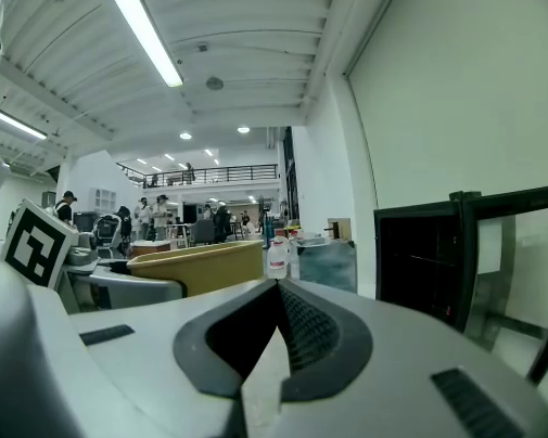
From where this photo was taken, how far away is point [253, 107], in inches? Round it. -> 90 in
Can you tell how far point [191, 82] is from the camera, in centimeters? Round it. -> 157 cm
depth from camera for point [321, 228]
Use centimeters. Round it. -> 225 cm
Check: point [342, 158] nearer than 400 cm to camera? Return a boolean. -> true
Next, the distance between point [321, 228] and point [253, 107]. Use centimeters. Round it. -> 218 cm
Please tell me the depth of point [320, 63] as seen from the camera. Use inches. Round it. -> 50 in
